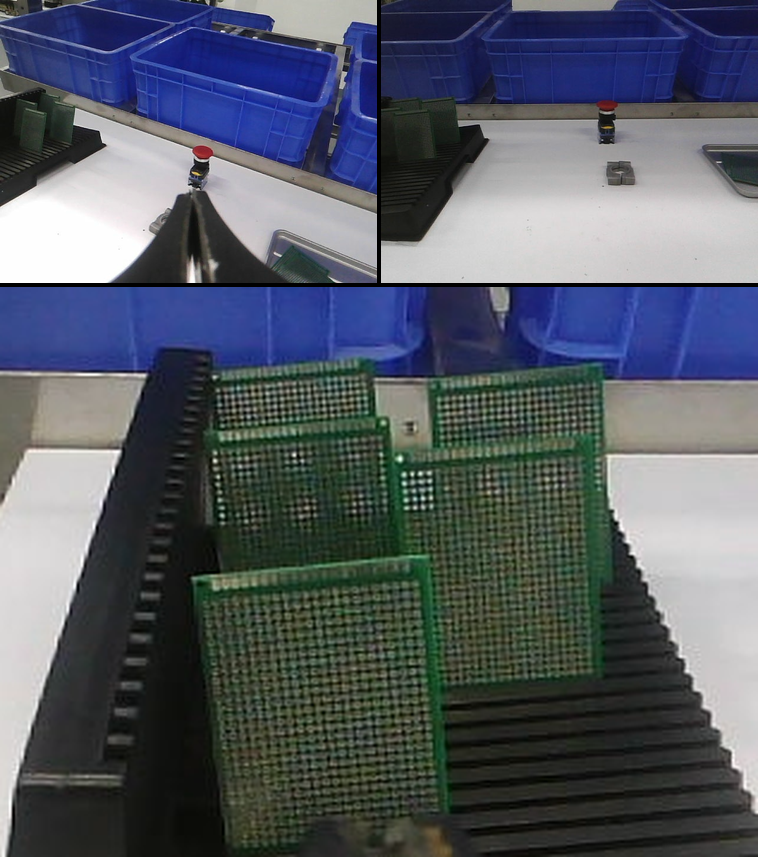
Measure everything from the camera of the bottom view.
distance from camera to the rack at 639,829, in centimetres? 30.5
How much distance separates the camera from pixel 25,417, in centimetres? 56.9
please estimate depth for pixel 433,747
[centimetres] 30.5
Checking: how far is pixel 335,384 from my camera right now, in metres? 0.425
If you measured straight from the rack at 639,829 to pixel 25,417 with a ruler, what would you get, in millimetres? 383
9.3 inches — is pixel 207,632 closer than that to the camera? Nope.
